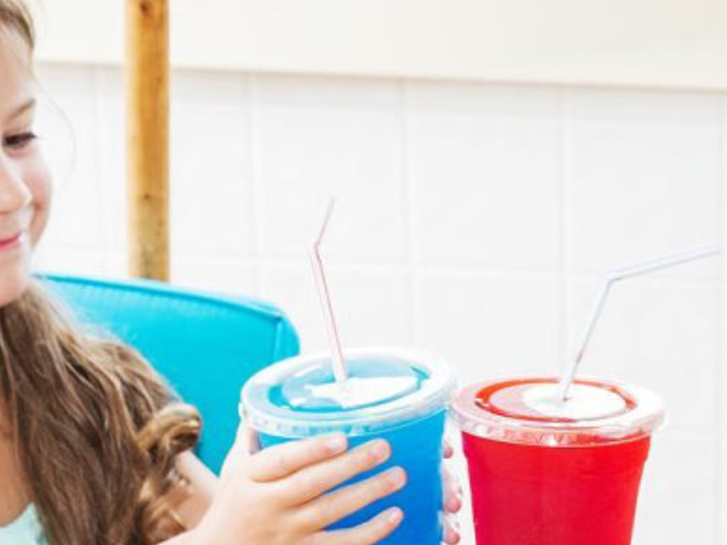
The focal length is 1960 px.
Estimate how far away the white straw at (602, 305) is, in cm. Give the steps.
Edges: (556, 398), (716, 246)
True span ≈ 13.9 cm
Span in pixels = √((716 − 556)² + (398 − 246)²) = 221 px
Depth = focal length × true span ÷ span in pixels = 1960 × 13.9 ÷ 221 = 123.3 cm
